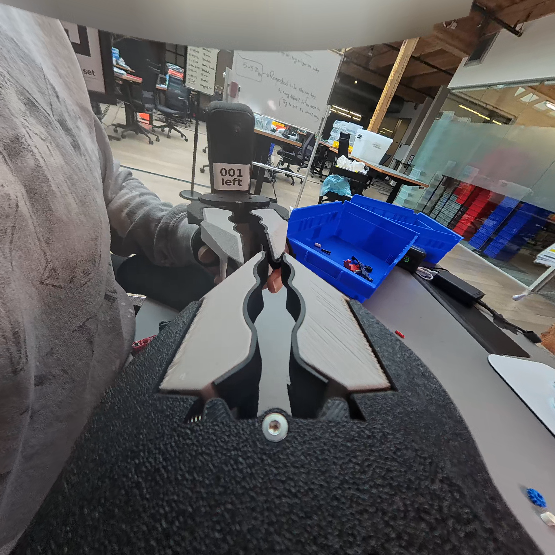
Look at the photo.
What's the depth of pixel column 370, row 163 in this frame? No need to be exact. Close to 327 cm.
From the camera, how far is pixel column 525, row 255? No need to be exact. It's 387 cm away.
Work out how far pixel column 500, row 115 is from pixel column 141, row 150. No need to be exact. About 584 cm.
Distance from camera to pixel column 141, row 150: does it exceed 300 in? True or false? False
